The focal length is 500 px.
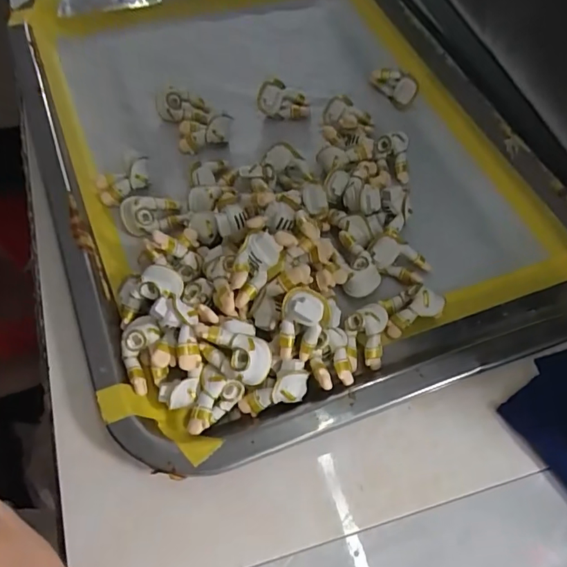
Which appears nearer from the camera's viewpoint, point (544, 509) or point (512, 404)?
point (544, 509)

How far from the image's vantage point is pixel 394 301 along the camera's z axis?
0.787 feet

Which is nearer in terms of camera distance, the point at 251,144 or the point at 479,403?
the point at 479,403

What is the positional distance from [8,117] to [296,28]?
308mm

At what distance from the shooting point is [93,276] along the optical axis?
0.773 feet

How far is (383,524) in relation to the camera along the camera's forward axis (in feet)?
0.612

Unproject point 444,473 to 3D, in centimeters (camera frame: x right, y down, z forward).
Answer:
(6.8, 8.0, 19.8)

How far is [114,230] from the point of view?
26.8 cm

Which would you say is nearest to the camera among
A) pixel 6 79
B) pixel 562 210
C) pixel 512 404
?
pixel 512 404

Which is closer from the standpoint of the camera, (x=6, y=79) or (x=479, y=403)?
(x=479, y=403)

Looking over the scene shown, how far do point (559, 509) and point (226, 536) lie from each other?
5.35 inches

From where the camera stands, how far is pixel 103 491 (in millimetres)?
194

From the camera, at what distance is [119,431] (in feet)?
0.628

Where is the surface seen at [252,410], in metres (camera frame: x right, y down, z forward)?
(-0.014, 0.055, 0.208)

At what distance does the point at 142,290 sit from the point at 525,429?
0.587 ft

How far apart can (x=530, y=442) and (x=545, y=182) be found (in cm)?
14.7

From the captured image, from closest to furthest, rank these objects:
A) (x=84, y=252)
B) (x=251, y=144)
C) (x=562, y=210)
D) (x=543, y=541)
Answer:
(x=543, y=541), (x=84, y=252), (x=562, y=210), (x=251, y=144)

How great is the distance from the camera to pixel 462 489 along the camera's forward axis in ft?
0.638

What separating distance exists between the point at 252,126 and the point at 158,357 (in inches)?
6.65

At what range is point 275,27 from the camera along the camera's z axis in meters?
0.380

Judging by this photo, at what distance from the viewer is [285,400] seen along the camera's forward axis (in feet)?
0.670

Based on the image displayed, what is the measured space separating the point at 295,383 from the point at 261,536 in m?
0.062

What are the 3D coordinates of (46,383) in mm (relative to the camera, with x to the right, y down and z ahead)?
(-107, 46, 224)
